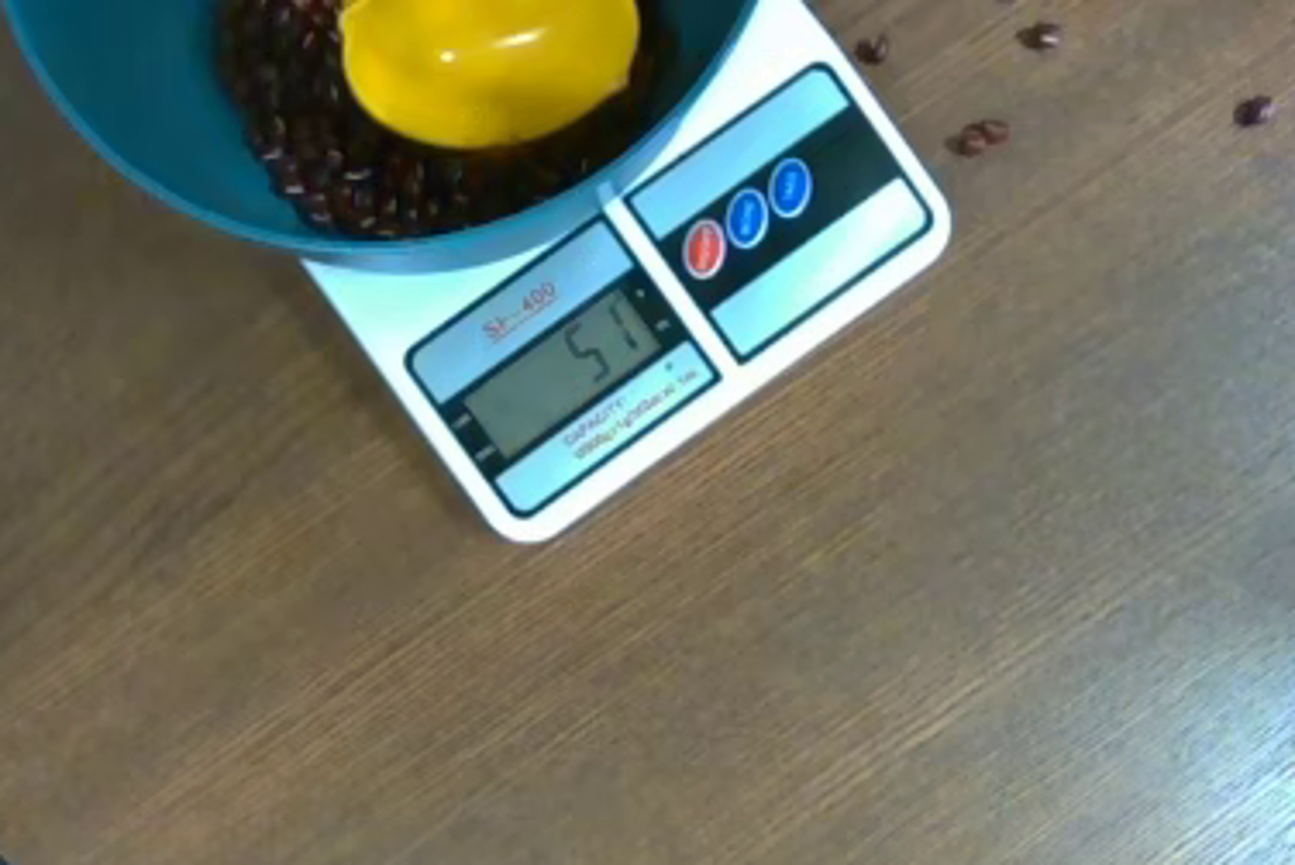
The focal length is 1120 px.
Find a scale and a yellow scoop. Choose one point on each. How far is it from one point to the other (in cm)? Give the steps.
Scale: at (566, 356), depth ≈ 30.3 cm
Yellow scoop: at (490, 22), depth ≈ 24.1 cm
Gap in the image plane ≈ 6.3 cm
Depth gap = 30.3 − 24.1 = 6.2 cm
Distance = √(gap in the image plane² + depth gap²) = √(6.3² + 6.2²) = 8.8 cm
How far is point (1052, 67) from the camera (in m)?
0.325
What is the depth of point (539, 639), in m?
0.315
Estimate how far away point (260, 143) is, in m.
0.291
